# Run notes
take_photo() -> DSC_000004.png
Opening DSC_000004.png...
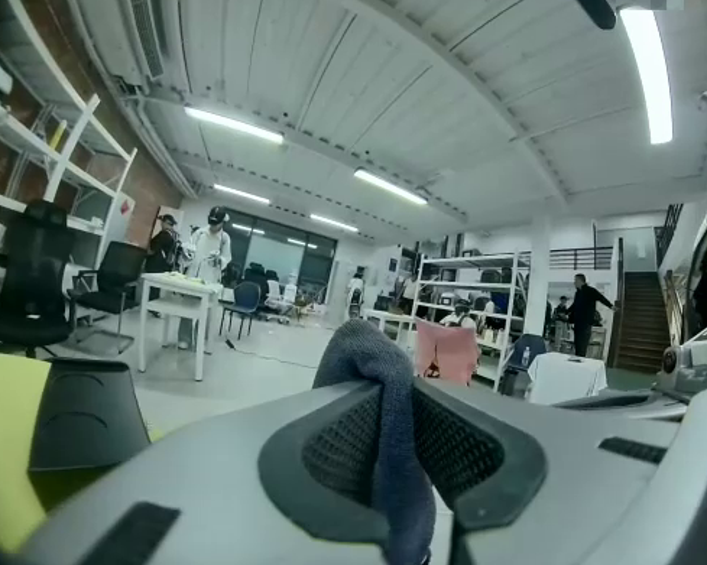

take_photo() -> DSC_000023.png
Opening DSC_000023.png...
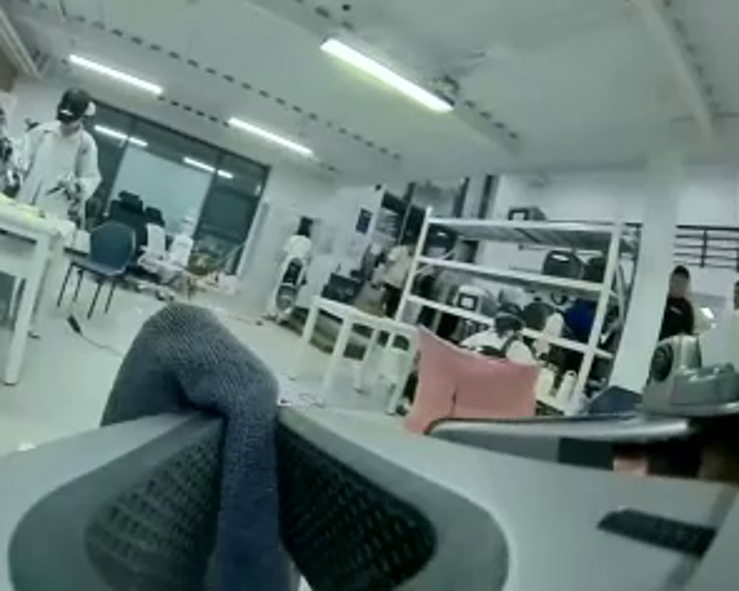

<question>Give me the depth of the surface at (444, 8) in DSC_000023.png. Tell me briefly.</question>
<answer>Somewhere near 2.30 metres.</answer>
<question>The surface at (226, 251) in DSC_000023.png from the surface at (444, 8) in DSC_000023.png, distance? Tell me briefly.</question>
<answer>I'd say 3.79 metres.</answer>
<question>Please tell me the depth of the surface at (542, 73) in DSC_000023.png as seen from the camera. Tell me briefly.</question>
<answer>Looks like 2.83 metres.</answer>
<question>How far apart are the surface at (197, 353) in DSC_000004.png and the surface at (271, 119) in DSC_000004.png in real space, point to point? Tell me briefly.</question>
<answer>Somewhere around 2.88 metres.</answer>
